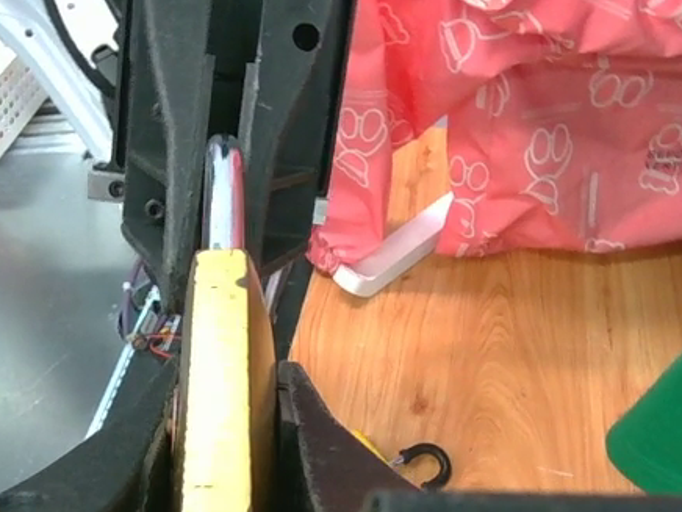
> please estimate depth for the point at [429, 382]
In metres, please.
0.531
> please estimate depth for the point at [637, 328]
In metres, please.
0.538
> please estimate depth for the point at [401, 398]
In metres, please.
0.525
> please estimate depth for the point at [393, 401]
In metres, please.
0.524
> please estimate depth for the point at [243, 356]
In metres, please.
0.097
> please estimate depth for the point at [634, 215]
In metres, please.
0.551
